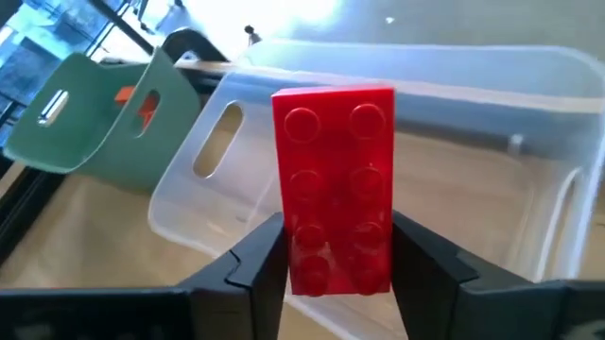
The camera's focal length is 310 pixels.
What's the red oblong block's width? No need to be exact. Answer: 3 centimetres
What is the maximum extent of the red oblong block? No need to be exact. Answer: 6 centimetres
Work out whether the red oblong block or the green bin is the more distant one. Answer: The green bin
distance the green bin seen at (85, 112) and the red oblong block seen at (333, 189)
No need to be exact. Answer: 42 centimetres
